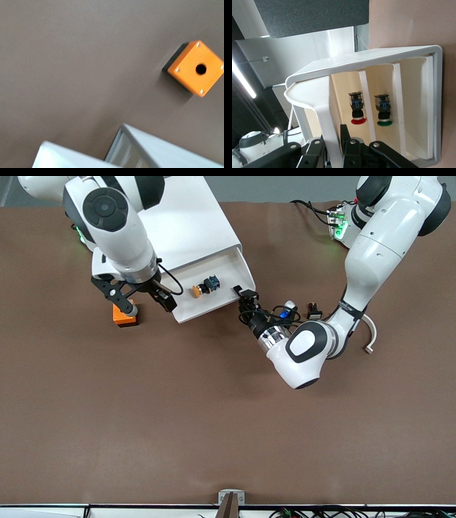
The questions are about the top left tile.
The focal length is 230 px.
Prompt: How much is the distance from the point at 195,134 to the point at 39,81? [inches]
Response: Roughly 14.0 in.

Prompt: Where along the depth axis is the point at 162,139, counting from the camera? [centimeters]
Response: The camera is 49.9 cm from the point at 162,139.

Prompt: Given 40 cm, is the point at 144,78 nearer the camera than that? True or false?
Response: False

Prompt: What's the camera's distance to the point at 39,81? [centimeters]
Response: 44.9 cm or so.

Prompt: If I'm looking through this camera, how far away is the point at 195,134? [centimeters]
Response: Close to 51.0 cm.

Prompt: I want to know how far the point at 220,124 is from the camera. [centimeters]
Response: About 51.6 cm from the camera.

